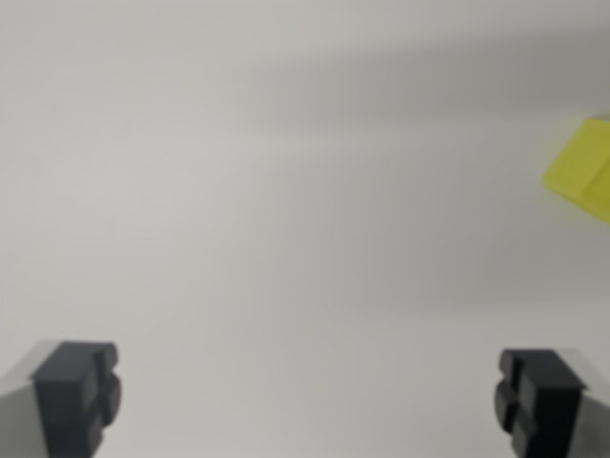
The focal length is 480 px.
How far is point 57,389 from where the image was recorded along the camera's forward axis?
3.45 inches

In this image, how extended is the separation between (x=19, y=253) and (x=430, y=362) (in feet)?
1.112

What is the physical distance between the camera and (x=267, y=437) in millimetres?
418

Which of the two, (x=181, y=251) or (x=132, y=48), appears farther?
(x=181, y=251)

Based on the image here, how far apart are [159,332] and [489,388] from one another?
0.276 metres

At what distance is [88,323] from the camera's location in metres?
0.395

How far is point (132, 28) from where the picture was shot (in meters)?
0.339

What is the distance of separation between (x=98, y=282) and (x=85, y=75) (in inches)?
6.20

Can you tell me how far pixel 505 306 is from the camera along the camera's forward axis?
15.11 inches

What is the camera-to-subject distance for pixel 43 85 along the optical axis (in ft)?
1.147

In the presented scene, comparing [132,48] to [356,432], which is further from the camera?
[356,432]

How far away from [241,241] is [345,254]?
8.2 cm

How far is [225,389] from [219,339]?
4.6 centimetres

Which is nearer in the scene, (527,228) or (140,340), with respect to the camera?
(527,228)

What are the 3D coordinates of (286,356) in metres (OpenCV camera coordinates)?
(-0.021, 0.104, 0.400)

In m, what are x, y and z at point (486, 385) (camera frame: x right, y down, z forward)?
(0.144, 0.128, 0.401)

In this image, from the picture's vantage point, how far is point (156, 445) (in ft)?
1.381

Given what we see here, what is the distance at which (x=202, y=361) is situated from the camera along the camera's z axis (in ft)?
1.320

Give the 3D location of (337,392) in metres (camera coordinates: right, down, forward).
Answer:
(0.021, 0.136, 0.407)

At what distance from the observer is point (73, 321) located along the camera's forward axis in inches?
15.55

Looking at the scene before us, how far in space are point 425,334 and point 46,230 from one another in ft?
1.016
